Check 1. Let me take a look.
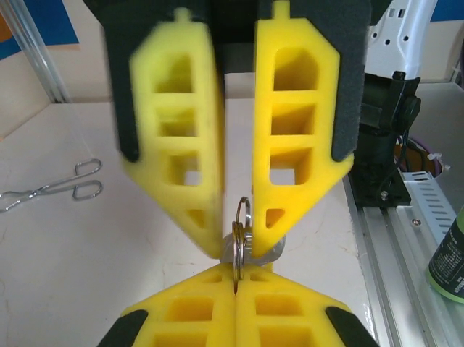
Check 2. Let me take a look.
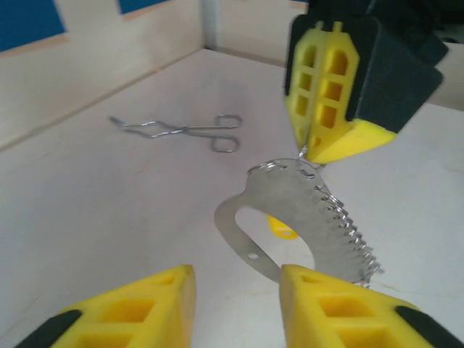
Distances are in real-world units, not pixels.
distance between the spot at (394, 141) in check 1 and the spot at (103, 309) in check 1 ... 43 centimeters
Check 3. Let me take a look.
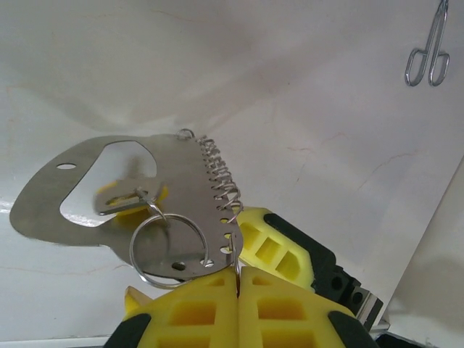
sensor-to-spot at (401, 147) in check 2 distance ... 46 centimeters
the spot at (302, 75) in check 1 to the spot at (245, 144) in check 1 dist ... 45 centimeters
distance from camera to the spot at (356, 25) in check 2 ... 11 centimeters
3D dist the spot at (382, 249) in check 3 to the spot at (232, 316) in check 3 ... 52 centimeters
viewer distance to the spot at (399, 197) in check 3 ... 48 centimeters
